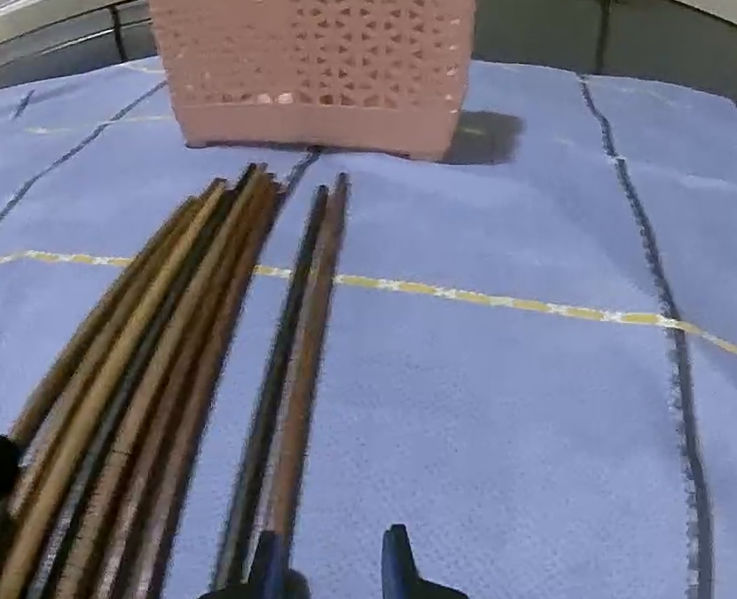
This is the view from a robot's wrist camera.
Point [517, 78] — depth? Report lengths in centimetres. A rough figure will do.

40 centimetres

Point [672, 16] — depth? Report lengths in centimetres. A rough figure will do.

64 centimetres

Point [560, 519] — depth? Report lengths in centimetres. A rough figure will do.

13 centimetres

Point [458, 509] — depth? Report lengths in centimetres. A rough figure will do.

13 centimetres

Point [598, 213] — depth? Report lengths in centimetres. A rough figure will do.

23 centimetres

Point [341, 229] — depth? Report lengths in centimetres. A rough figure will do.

22 centimetres

